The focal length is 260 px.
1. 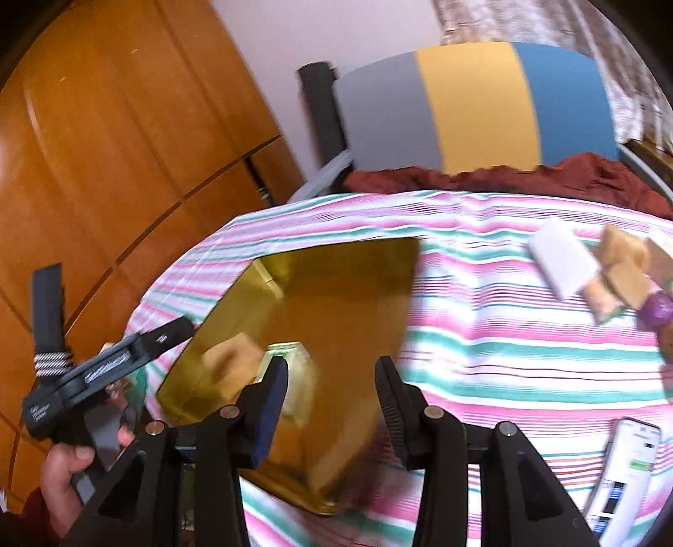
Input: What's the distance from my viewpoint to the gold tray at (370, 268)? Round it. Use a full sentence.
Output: The estimated depth of the gold tray at (370, 268) from the camera is 34 cm.
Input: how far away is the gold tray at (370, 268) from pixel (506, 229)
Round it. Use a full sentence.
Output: distance from pixel (506, 229) to the gold tray at (370, 268) is roughly 21 cm
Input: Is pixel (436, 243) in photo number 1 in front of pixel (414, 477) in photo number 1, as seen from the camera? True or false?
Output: False
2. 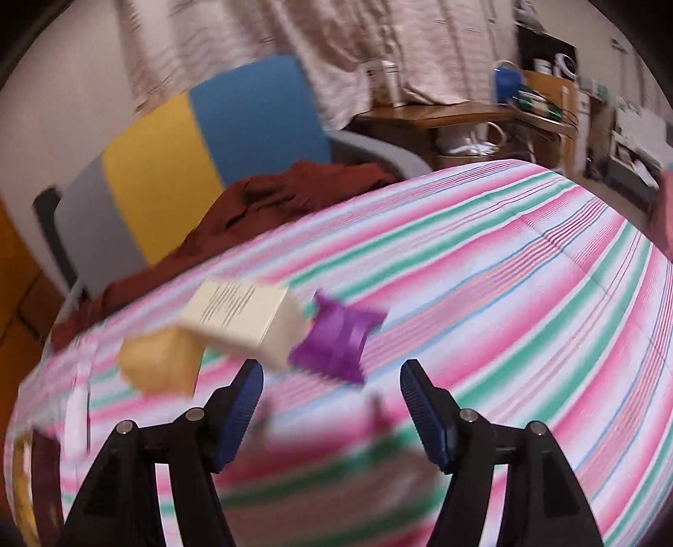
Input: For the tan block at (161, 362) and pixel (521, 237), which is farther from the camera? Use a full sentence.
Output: As for the tan block at (161, 362) and pixel (521, 237), the farther away is pixel (521, 237).
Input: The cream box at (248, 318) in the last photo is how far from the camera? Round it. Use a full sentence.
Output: The cream box at (248, 318) in the last photo has a depth from the camera of 17 cm.
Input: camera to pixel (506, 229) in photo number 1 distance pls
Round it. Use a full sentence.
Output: The depth at pixel (506, 229) in photo number 1 is 29 cm.
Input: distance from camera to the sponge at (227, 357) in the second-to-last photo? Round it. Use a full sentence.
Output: The sponge at (227, 357) in the second-to-last photo lies at roughly 28 cm from the camera.
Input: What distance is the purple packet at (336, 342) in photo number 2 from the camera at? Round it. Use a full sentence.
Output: The estimated depth of the purple packet at (336, 342) in photo number 2 from the camera is 17 cm.
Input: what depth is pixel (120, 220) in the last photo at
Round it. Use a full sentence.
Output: Pixel (120, 220) in the last photo lies at roughly 66 cm from the camera.
